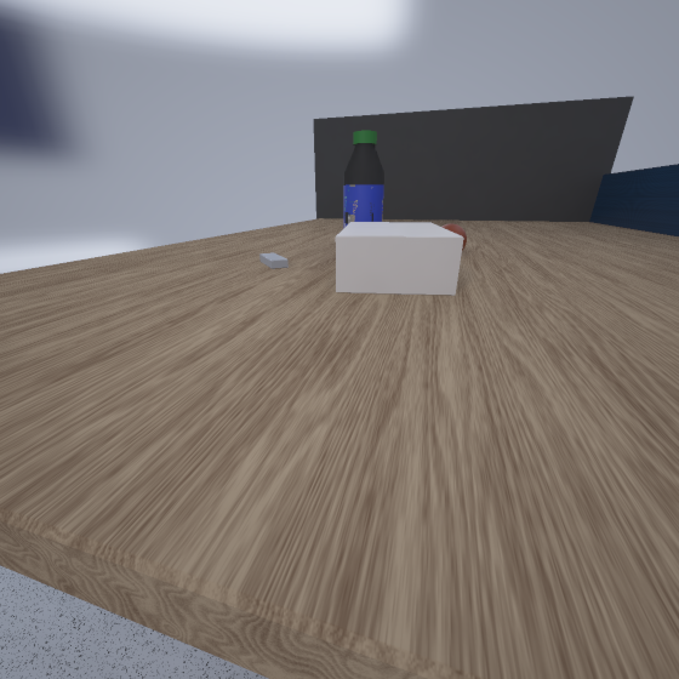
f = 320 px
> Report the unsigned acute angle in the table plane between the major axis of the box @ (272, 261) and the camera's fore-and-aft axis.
about 27°
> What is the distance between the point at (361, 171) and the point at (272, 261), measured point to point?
about 16.6 centimetres
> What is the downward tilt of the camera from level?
about 24°
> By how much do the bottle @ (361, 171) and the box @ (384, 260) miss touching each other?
about 3.3 centimetres
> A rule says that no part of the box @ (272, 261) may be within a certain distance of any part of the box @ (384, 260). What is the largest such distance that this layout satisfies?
about 6.7 centimetres
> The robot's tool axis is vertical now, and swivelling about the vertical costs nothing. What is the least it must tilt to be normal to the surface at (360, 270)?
about 90°
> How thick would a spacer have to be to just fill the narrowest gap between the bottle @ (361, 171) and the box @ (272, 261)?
about 10.4 centimetres
